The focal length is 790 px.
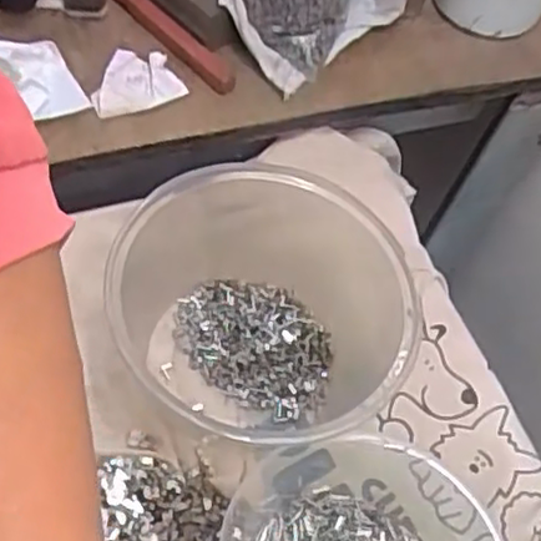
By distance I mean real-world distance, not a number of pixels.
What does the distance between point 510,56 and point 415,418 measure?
250 millimetres

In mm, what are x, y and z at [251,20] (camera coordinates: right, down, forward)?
(-12, -149, 474)

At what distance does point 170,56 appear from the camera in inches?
18.80

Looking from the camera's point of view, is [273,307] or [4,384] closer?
[4,384]

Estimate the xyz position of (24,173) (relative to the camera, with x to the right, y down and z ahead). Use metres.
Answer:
(-0.067, -0.027, 0.212)

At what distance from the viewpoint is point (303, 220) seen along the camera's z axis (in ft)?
1.515

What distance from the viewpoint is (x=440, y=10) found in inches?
20.92

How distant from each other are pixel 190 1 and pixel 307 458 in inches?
10.62

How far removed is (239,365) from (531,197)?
0.310 metres

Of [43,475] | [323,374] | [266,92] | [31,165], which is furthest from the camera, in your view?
[266,92]

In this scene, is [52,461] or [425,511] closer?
[52,461]

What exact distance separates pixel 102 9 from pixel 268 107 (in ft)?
0.405

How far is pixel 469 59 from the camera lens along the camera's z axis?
20.32 inches

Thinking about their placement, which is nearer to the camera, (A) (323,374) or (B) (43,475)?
(B) (43,475)

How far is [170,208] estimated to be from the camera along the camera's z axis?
16.24 inches

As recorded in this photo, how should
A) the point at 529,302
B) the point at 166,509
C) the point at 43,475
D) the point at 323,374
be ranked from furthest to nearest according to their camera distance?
the point at 529,302 > the point at 323,374 > the point at 166,509 > the point at 43,475

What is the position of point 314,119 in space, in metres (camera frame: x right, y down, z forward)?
(0.026, -0.092, 0.487)

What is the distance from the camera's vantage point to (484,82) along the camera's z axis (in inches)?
19.90

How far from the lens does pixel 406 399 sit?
1.410ft

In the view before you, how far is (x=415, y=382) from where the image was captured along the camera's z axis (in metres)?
0.438

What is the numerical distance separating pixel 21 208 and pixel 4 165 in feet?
0.045

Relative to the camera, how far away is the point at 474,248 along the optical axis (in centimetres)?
67.1

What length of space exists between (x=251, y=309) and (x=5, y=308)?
25.6 centimetres
